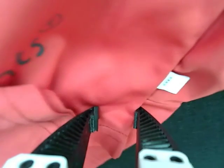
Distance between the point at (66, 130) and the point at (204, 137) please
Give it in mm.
I get 132 mm.
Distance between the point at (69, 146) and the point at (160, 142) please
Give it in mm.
I get 48 mm.
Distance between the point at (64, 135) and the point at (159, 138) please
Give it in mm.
I get 53 mm.
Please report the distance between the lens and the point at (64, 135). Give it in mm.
Estimated at 91 mm.
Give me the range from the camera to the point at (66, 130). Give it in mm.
It's about 94 mm away.
